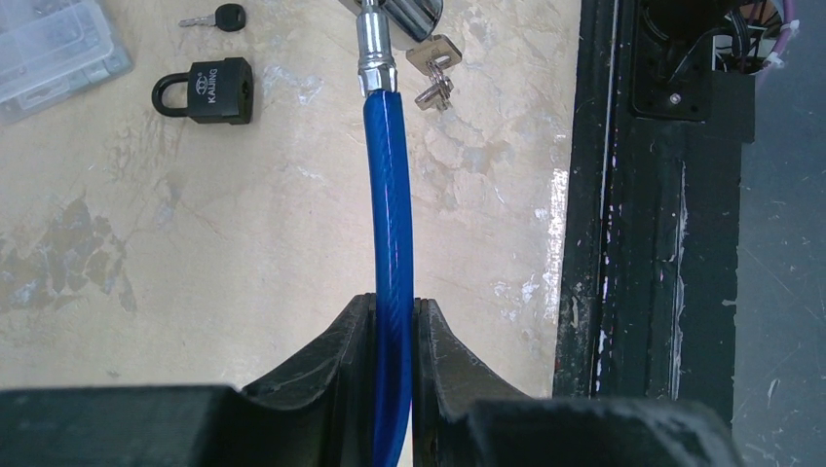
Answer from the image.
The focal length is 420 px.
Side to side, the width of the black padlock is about 53 millimeters.
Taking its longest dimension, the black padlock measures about 92 millimeters.
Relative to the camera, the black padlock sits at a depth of 361 millimeters.
